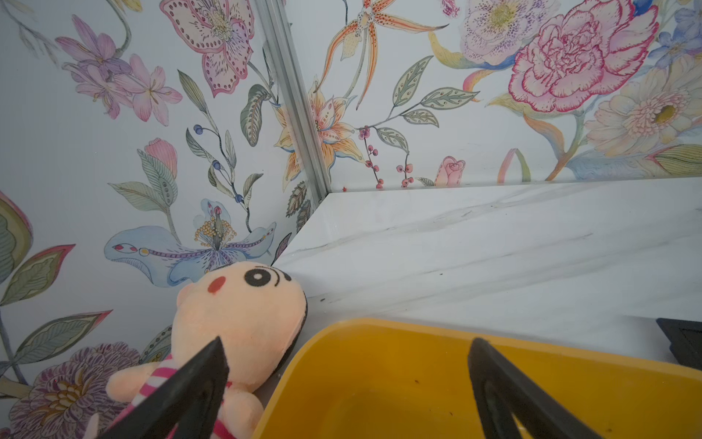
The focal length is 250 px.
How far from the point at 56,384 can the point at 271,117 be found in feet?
1.320

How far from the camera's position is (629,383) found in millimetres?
129

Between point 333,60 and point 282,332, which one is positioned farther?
point 333,60

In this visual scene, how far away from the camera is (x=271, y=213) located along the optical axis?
1.488 feet

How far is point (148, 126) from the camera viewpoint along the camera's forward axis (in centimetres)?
27.1

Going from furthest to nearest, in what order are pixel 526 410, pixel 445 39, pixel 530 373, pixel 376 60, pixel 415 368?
pixel 376 60 → pixel 445 39 → pixel 415 368 → pixel 530 373 → pixel 526 410

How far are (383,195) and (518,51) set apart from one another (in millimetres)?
288

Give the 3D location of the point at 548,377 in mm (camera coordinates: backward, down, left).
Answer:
(-145, 84, -113)

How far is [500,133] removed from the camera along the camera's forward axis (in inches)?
16.65

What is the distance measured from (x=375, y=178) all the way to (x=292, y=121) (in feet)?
0.670

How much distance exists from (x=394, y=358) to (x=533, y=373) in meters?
0.082

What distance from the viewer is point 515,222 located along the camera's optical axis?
335 mm

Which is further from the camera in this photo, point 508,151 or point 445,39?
point 508,151

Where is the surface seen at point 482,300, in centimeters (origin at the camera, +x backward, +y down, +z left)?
(-25.0, 7.5, -13.1)

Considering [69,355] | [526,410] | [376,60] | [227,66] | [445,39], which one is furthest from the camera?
[376,60]

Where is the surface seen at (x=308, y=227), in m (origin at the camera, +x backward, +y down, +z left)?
(-0.441, 0.012, 0.076)

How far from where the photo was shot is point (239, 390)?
17.6cm

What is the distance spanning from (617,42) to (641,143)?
14.4 cm

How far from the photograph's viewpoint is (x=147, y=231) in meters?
0.274

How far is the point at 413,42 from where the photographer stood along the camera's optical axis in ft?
1.308

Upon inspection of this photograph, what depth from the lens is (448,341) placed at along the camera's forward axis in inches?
6.25

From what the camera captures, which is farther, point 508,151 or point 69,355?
point 508,151

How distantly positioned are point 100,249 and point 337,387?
25.4cm
